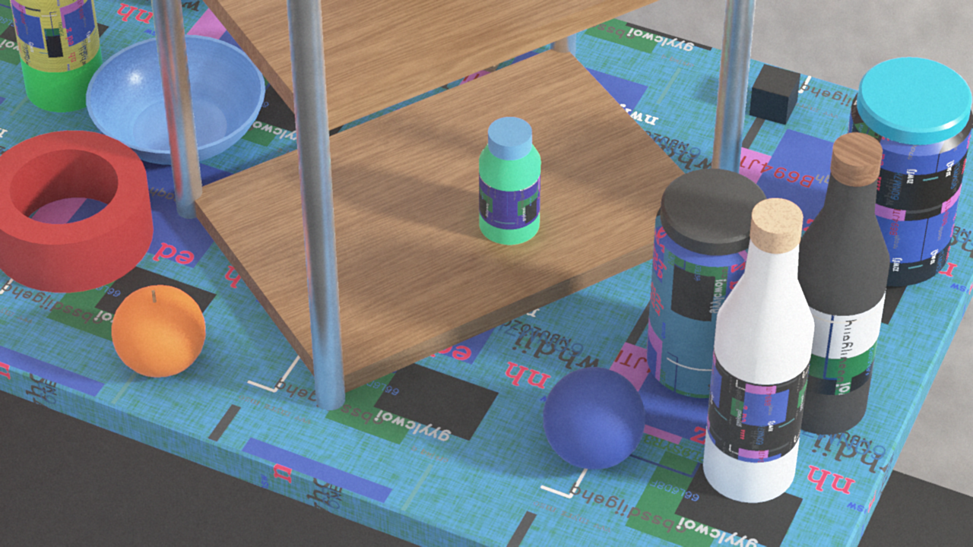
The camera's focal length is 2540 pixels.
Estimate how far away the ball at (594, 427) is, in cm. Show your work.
True span ≈ 6.5 cm
Edge pixels: (594, 367), (594, 469)
Apparent span = 469 - 367 = 102 px
Depth = focal length · true span / apparent span = 2540 · 6.5 / 102 = 161.9 cm
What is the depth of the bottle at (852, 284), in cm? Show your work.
True span ≈ 5.5 cm
Edge pixels: (798, 281), (886, 286)
Apparent span = √((886 - 798)² + (286 - 281)²) = 88 px
Depth = focal length · true span / apparent span = 2540 · 5.5 / 88 = 158.8 cm
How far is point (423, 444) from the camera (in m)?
1.682
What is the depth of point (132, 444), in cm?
261.5
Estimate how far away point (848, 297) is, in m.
1.592
